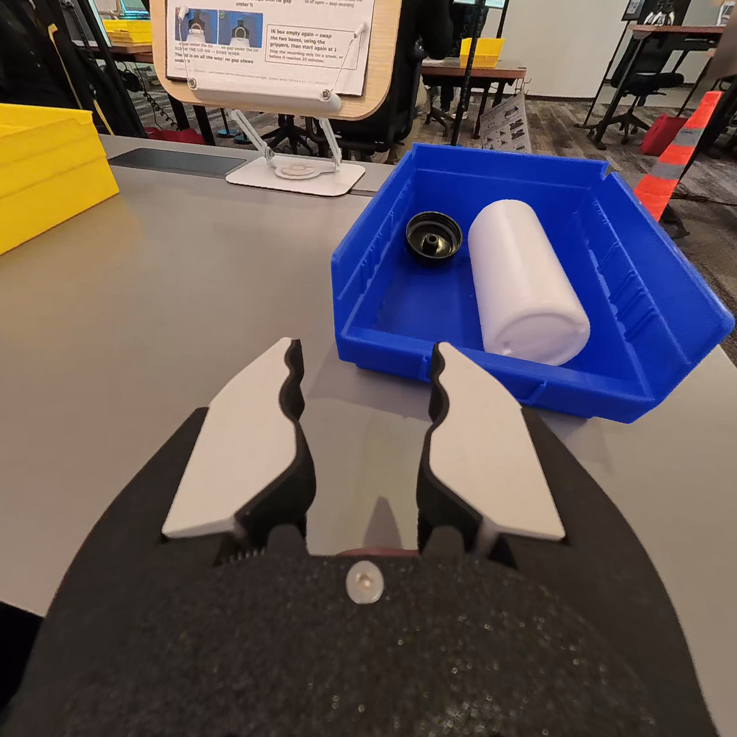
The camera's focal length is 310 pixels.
Prompt: Of the two, the bottle near x=522, y=279 and the lid near x=433, y=238, which one is farther back?
Response: the lid

Prompt: What's the camera depth reading for the blue bin near x=686, y=319?
Response: ~17.8 centimetres

Prompt: Guess how far the stand near x=263, y=99 is from the lens.
Response: ~41.9 centimetres

Prompt: Could you check if the spot at pixel x=636, y=35 is closer to the camera than 500 centimetres?
Response: yep

